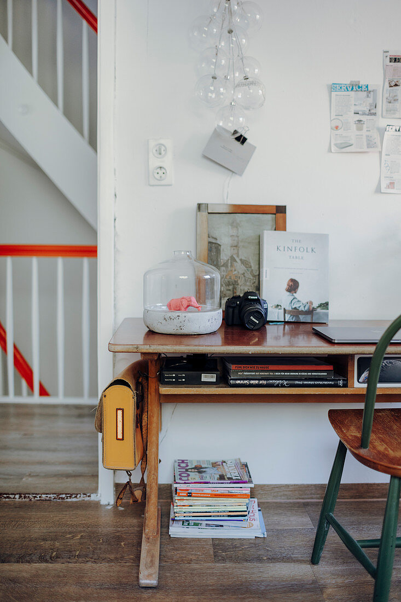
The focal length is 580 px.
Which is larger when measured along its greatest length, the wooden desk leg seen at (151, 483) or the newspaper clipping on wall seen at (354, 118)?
the wooden desk leg
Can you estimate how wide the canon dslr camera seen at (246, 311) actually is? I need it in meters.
0.13 m
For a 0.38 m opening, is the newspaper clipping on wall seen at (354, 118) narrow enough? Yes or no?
yes
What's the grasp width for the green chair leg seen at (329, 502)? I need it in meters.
0.03 m
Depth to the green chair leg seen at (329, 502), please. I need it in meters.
1.57 m
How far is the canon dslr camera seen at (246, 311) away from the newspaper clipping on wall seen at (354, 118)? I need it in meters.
0.79 m
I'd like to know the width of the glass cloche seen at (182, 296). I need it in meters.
0.27 m
